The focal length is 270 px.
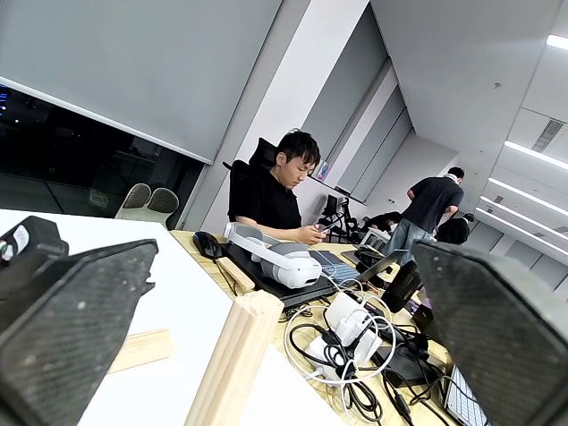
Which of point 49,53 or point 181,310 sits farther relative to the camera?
point 49,53

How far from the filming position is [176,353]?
0.37 metres

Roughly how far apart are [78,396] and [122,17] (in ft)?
5.11

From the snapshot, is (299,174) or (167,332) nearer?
(167,332)

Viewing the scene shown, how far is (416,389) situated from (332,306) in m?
0.28

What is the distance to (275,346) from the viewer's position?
1.639ft

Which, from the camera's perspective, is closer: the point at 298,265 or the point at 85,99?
the point at 298,265

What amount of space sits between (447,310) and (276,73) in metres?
1.69

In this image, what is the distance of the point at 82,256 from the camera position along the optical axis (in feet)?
0.21

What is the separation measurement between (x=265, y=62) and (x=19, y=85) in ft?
3.75

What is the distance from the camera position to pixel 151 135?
4.915 ft

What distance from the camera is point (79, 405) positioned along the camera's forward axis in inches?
2.34

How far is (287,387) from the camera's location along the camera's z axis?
0.41 meters

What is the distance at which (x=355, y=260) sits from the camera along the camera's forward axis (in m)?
1.47

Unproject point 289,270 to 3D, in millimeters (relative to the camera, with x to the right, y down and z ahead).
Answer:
(13, 138, 638)

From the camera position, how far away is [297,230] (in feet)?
3.90

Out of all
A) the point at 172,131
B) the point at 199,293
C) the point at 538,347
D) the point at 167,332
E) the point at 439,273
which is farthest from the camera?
the point at 172,131

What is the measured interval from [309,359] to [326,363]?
0.117 ft

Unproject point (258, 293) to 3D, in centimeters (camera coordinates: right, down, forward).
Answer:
(-1.7, 5.2, 16.9)

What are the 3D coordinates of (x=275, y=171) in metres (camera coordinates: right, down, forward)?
(-0.041, -0.191, 1.264)

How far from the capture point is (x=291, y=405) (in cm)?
38.4

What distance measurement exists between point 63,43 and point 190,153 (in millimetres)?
718

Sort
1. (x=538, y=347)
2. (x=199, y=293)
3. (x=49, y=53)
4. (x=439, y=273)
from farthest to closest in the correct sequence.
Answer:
1. (x=49, y=53)
2. (x=199, y=293)
3. (x=439, y=273)
4. (x=538, y=347)
